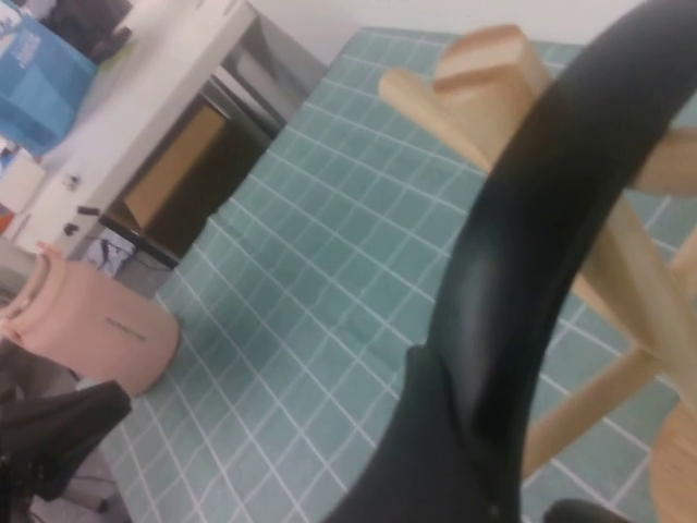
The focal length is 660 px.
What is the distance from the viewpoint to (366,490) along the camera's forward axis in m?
0.07

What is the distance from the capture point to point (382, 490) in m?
0.07

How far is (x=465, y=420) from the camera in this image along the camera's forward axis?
8.5 cm
